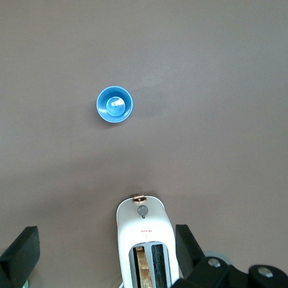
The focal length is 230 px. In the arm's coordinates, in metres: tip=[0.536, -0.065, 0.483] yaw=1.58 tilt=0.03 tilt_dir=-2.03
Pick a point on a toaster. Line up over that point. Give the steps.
Toaster: at (145, 240)
Spot straight below the gripper: (122, 148)
Gap right in the picture ≈ 0.052 m
Gap up in the picture ≈ -0.184 m
Picture right, in the arm's axes = (cos(yaw), sin(yaw)) = (cos(1.58), sin(1.58)) = (-0.009, 1.000)
Picture up, in the arm's axes = (-sin(yaw), cos(yaw)) = (-1.000, -0.009)
Move = gap right × picture right + gap up × picture up = 0.052 × (-0.009, 1.000) + (-0.184) × (-1.000, -0.009) = (0.184, 0.054) m
Goal = tip + move = (0.536, -0.065) + (0.184, 0.054) = (0.720, -0.011) m
Length of the move = √(0.184² + 0.054²) = 0.192 m
Lined up to begin with (within 0.02 m)? 0.192 ≥ 0.02, so no
